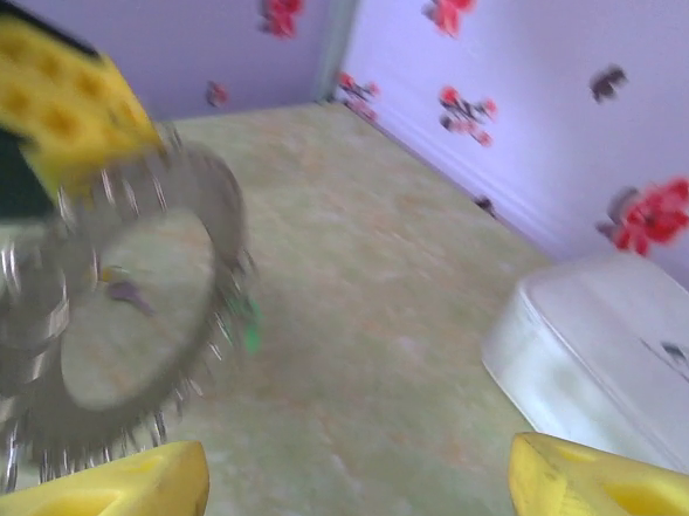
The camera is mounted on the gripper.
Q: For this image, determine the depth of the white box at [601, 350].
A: Roughly 39.3 cm
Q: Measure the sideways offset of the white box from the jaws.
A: 21.7 cm right
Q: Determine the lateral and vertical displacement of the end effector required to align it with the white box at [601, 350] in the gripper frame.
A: 21.7 cm right and 14.7 cm down
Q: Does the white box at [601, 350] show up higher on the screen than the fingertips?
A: Yes
